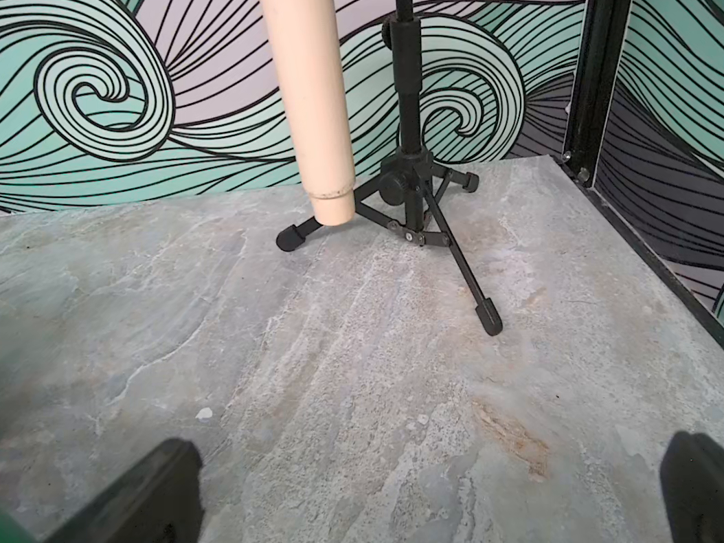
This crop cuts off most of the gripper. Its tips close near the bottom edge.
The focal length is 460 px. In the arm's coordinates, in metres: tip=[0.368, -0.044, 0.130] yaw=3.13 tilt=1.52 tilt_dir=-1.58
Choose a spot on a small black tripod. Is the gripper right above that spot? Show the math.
Small black tripod: pixel (406, 64)
Where the gripper would land: below the image
Gap right in the image: about -0.013 m
Gap up in the image: about 0.265 m
Image right, in the arm's axes = (cos(yaw), sin(yaw)) = (cos(3.13), sin(3.13)) = (-1.000, 0.012)
Image up, in the arm's axes = (-sin(yaw), cos(yaw)) = (-0.012, -1.000)
Move = gap right * image right + gap up * image up = -0.013 * (-1.000, 0.012) + 0.265 * (-0.012, -1.000) = (0.010, -0.265) m
Target = tip + move = (0.368, -0.044) + (0.010, -0.265) = (0.378, -0.309) m
Length of the move = sqrt(0.010^2 + (-0.265)^2) = 0.265 m
Lined up (within 0.02 m)? 0.265 >= 0.02, so no
